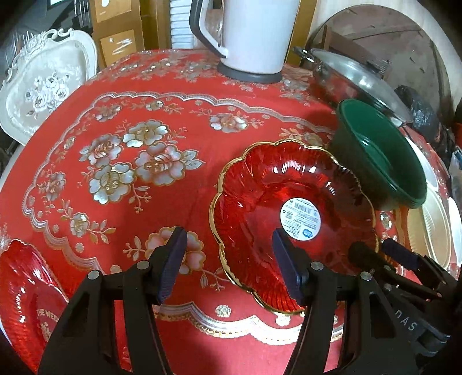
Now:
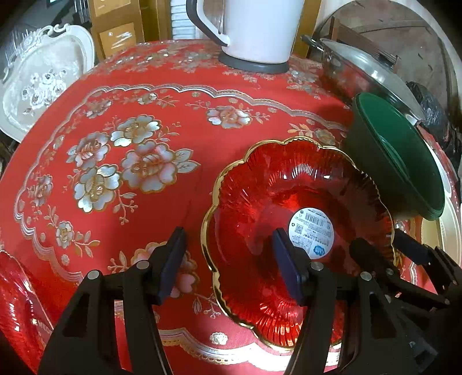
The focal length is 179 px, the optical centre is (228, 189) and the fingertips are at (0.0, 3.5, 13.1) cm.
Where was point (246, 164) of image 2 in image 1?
[244, 161]
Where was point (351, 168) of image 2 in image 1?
[335, 165]
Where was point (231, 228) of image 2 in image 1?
[233, 213]
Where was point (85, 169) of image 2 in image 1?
[99, 167]
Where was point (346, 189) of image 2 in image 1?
[331, 183]
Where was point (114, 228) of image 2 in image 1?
[129, 216]
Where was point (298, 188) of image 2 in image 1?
[288, 181]
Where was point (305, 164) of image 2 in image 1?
[293, 162]
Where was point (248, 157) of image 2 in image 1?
[245, 156]
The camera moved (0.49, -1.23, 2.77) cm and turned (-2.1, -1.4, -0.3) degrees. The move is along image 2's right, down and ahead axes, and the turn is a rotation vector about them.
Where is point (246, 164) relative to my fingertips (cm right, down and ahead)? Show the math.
Match in image 1: (244, 161)
Lens distortion: small
With the camera's turn undone = (244, 161) rotated by (2.1, 1.4, 0.3) degrees = (249, 154)
Shift in y = 154 − 164 = -10 px
Pixels from centre = 154 − 189 = -35 px
Depth = (focal length × move down − pixels from centre × move ahead) / shift = (179 × (-1.23) − (-35) × 2.77) / (-10) = (-220.17 − (-96.95)) / (-10) = -123.22 / (-10) = 12.3 cm
Right of the camera = (x − centre x) × depth / focal length = (246 − 228) × 12.3 / 179 = 1.2 cm
Down from the camera = (y − centre y) × depth / focal length = (164 − 189) × 12.3 / 179 = -1.7 cm
Offset = (right, down, depth) − fingertips = (1.2, -1.7, 12.3) − (0.0, 3.5, 13.1) = (1.2, -5.2, -0.8) cm
Would closing now pinch that exact spot? no
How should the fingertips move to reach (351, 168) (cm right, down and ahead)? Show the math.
Match in image 1: (335, 165)
Lens distortion: too large to triangulate
Estimated depth ≈ 13.5 cm
Right of the camera ≈ 11.2 cm
Down from the camera ≈ -1.9 cm
Offset = (right, down, depth) − fingertips = (11.2, -1.9, 13.5) − (0.0, 3.5, 13.1) = (11.2, -5.4, 0.4) cm
Would closing now pinch that exact spot? no
